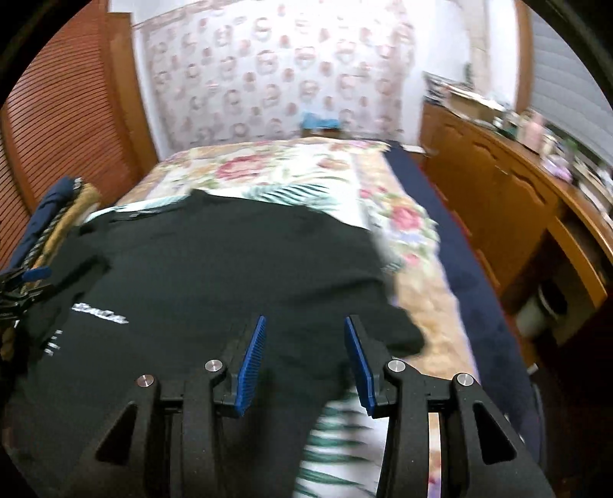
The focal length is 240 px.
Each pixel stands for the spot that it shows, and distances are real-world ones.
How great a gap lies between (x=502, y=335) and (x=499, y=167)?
875 millimetres

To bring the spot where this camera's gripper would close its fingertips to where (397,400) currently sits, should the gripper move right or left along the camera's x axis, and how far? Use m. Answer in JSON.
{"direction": "right", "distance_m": 0.027}

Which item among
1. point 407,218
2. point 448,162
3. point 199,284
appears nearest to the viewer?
point 199,284

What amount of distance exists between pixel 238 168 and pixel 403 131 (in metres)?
1.41

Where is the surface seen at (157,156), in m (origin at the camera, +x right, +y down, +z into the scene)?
(-1.389, -0.987, 1.756)

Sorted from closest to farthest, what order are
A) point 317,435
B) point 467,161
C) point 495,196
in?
point 317,435 → point 495,196 → point 467,161

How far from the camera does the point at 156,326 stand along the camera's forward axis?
0.17m

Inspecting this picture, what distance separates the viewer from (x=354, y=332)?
97 millimetres

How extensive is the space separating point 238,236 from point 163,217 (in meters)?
0.14

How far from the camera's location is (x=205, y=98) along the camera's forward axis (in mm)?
1480

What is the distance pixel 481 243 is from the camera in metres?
1.07

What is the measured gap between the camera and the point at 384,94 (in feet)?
4.61

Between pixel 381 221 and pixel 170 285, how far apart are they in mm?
599

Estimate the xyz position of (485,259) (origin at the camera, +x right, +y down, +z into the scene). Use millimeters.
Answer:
(990, -12, 1050)

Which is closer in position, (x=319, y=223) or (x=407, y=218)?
(x=319, y=223)

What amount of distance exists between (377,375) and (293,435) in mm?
85

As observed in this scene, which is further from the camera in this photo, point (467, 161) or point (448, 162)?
point (448, 162)

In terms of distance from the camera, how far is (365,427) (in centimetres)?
12.2

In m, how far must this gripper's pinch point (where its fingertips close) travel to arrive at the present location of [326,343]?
0.04

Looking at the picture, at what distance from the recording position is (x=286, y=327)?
0.17m

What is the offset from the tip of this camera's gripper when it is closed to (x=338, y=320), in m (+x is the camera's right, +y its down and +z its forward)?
(0.023, 0.008, 0.049)

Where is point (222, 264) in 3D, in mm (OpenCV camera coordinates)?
(-79, 3, 217)

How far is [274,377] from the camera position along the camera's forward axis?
144 mm

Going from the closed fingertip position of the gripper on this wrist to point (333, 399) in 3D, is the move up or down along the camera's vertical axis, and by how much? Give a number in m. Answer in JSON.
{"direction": "down", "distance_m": 0.052}

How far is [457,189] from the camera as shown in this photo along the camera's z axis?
124.0 centimetres

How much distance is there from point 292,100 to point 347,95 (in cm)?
42.3

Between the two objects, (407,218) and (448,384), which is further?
(407,218)
